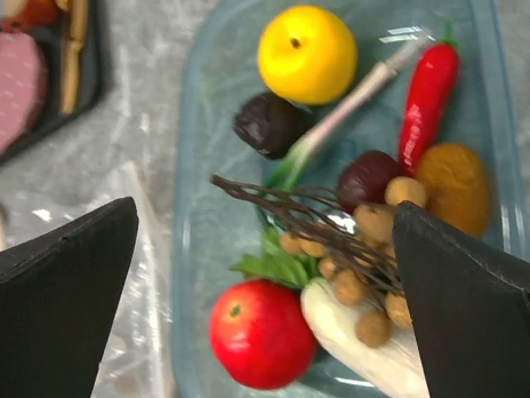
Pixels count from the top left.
Q1. If I nudge the red chili at [436, 69] horizontally to decrease its separation from the gripper, does it move right or left?
A1. Left

Q2. After mirroring the image left-to-right, which would appear higher, the red apple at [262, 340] or the red chili at [436, 69]?
A2. The red chili

Q3. From which side should air be blown at the red chili at [436, 69] to move it away from the photo's middle, left or right?
A3. Left

